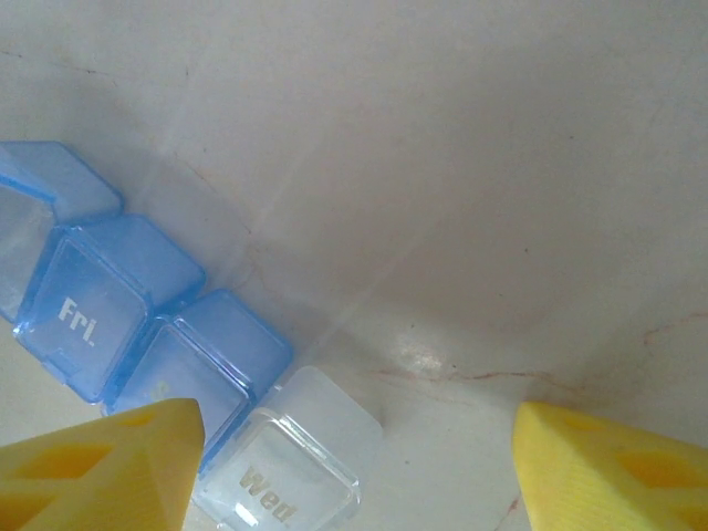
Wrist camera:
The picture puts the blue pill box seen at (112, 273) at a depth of 9.1 cm.
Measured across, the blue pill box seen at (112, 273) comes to 3.0 cm.
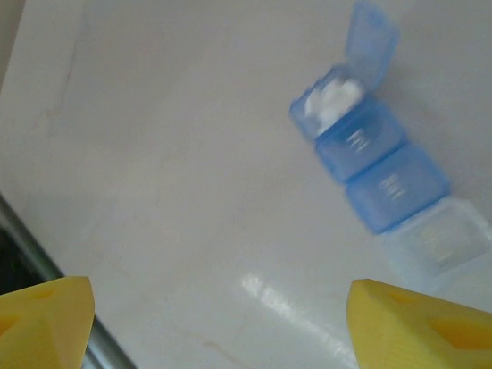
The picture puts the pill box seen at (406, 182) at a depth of 16.3 cm.
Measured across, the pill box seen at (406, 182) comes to 4.1 cm.
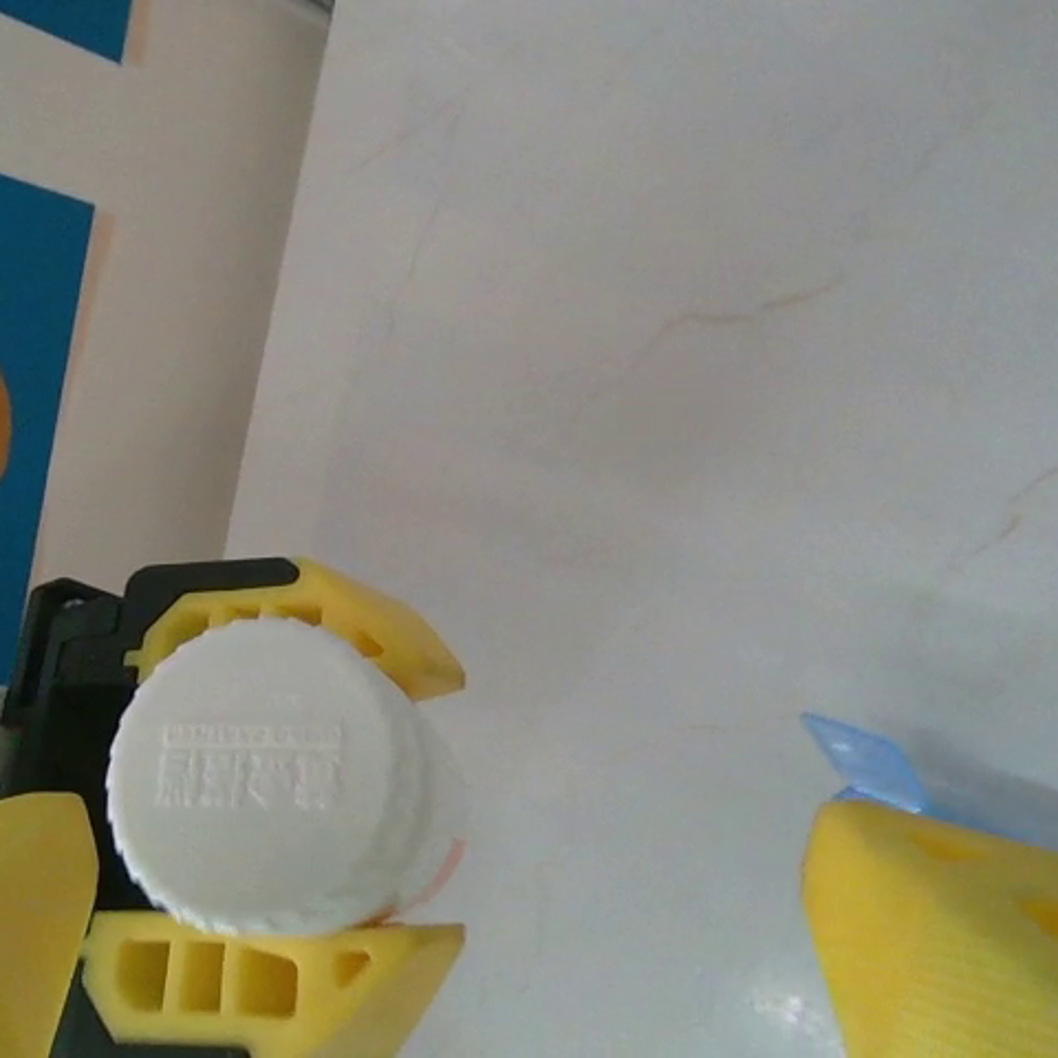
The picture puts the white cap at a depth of 11.3 cm.
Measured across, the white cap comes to 4.3 cm.
